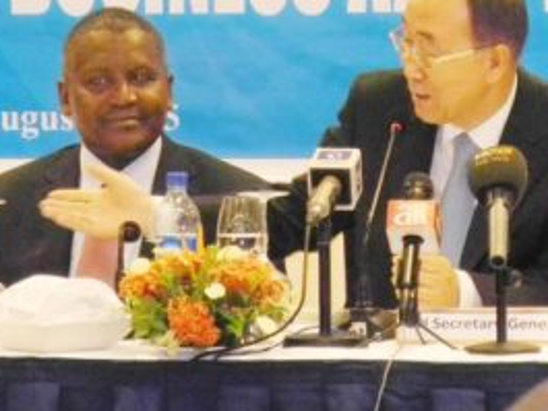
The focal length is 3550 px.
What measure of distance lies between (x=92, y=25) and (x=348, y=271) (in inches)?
39.8

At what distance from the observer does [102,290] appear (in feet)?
20.6

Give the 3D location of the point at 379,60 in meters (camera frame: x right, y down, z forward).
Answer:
(0.28, -0.38, 9.40)

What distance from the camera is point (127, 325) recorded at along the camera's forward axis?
6.28 meters

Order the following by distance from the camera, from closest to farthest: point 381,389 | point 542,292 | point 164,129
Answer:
point 381,389 < point 542,292 < point 164,129

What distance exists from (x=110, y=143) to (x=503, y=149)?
7.34ft

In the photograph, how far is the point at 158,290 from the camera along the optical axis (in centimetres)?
608

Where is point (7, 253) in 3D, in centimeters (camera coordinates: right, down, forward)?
(-61, 11, 813)

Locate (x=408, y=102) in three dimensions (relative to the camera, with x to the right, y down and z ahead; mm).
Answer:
(304, -234, 8027)

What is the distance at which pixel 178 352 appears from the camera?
20.0 ft

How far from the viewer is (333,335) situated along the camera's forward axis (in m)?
6.25

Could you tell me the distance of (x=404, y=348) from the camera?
617cm

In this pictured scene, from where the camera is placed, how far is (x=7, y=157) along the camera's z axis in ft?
31.2

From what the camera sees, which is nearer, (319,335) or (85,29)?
(319,335)

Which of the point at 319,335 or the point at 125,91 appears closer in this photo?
the point at 319,335

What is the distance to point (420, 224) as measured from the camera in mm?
6065

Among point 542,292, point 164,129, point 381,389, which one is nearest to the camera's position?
point 381,389

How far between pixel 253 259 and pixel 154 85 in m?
2.05

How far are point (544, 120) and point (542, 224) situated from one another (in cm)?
41

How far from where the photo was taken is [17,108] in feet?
31.4

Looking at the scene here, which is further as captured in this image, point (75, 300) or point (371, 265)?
point (371, 265)

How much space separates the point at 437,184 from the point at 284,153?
1.66m

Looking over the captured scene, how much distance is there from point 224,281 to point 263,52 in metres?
3.49
